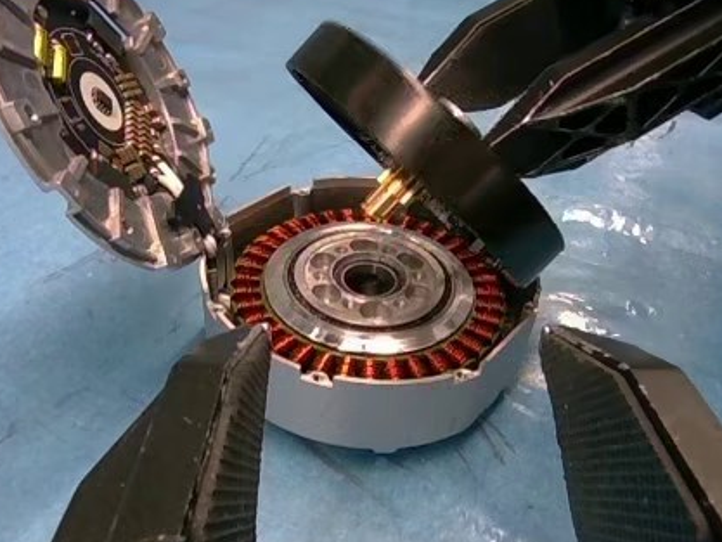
[request] Give the depth of the surface at <156, 89> relative to the camera. Answer in centimetres.
[reply] 19.4 cm.
[request] Which is at less depth: the surface at <525, 281> or the surface at <28, 354>?
[reply] The surface at <525, 281>.
[request] What is the depth value of the surface at <101, 492> (centimetres)?
[reply] 6.6 cm.
[request] How far is the surface at <51, 303> from me, looking through this camera (centimetres)?
[reply] 21.2 cm.
[request] Measure the straight-line distance from the surface at <156, 89> to the surface at <28, 354>. Answer in centimetres.
[reply] 8.5 cm.
[request] When you look at this picture and think about how far things are from the camera, which would you say is nearer, the surface at <42, 9> or the surface at <170, 445>?
[reply] The surface at <170, 445>.
[request] dist the surface at <51, 303> to the surface at <525, 281> (centimetres)?
[reply] 14.6 cm.
[request] Estimate, in the real 3D scene, the distance from the surface at <42, 9> to the surface at <170, 445>. Answer in centimetres.
[reply] 12.6 cm.
